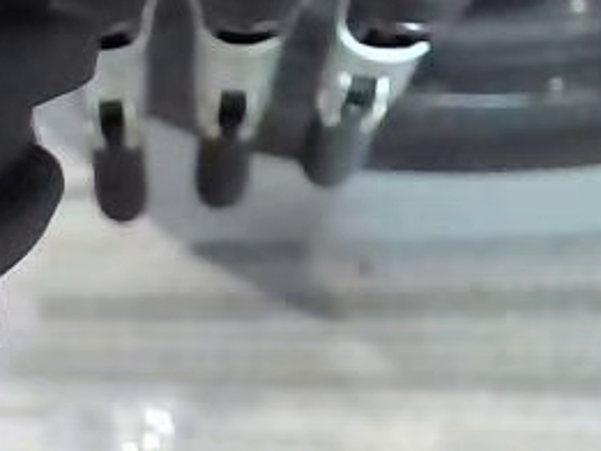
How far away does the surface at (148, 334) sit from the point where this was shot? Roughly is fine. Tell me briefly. Looks like 0.60 meters.
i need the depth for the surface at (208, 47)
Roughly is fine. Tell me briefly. About 0.12 meters.
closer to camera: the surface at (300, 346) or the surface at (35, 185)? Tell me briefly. The surface at (35, 185) is closest.
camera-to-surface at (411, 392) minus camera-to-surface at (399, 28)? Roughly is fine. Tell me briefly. It's 0.43 meters farther away.
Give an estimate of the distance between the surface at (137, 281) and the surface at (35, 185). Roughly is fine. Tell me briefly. roughly 0.57 meters
